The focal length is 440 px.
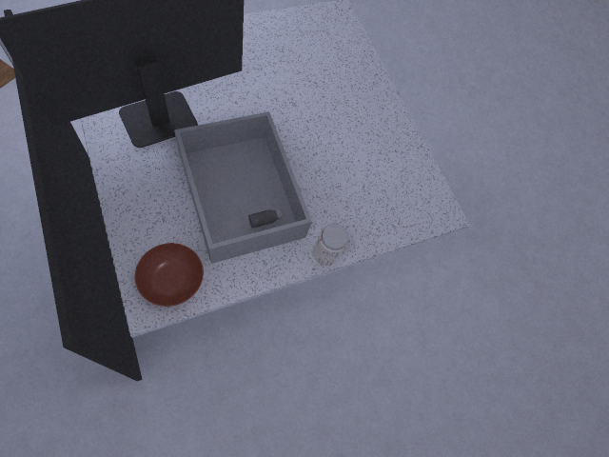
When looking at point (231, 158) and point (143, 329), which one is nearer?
point (143, 329)

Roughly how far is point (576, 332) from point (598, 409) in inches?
14.22

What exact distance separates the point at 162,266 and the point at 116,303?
63.2cm

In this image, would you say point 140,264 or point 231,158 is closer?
point 140,264

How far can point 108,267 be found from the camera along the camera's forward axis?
1845 millimetres

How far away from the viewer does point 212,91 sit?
5.121 feet

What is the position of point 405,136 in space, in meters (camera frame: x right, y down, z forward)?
(0.367, -0.332, 1.609)

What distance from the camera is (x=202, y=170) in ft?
4.682

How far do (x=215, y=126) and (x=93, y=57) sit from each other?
37.1cm

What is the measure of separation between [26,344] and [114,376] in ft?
1.287

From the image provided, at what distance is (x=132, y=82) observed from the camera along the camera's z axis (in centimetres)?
128.4

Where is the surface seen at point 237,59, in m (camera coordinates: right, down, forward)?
(-0.213, -0.536, 1.411)

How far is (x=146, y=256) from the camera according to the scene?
1248 millimetres

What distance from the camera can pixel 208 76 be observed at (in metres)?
1.415

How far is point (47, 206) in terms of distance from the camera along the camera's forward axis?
1173mm

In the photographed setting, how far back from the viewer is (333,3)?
183.0 cm

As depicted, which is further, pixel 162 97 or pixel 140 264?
pixel 162 97
